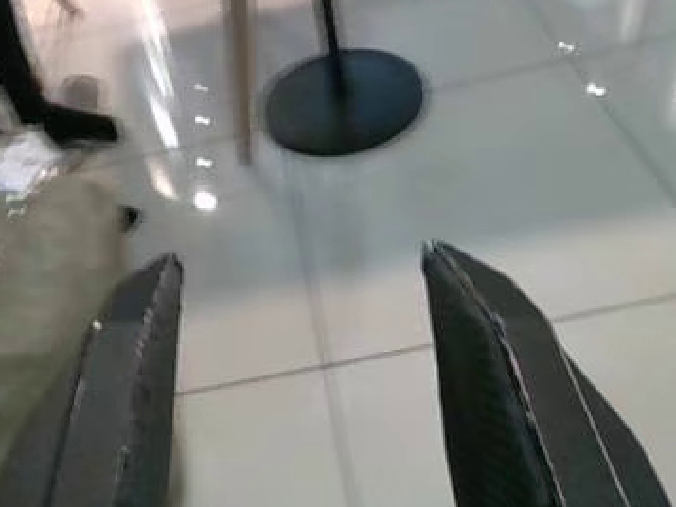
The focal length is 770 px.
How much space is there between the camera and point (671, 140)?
125.8cm

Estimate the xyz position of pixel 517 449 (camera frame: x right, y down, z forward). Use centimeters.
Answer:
(1.7, 1.9, 8.0)

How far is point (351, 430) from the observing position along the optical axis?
996 millimetres

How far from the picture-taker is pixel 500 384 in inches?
3.30

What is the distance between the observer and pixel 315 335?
1098mm

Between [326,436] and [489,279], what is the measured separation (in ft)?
3.031

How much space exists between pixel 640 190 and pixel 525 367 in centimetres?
119.8

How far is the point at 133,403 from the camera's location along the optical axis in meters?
0.077

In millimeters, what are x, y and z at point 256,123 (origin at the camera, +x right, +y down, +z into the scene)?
(-155, -245, 1446)

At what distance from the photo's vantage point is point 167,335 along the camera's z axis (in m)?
0.103

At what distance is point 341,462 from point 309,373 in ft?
0.435

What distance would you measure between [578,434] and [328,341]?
102.0 centimetres

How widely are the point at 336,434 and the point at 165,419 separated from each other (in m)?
0.922

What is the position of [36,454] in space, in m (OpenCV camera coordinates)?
(-0.028, 0.019, 0.072)

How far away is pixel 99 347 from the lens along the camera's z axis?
0.086m

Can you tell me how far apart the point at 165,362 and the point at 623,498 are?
0.053 meters

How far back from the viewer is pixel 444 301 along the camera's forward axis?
10.0 centimetres

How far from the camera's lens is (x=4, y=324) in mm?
761
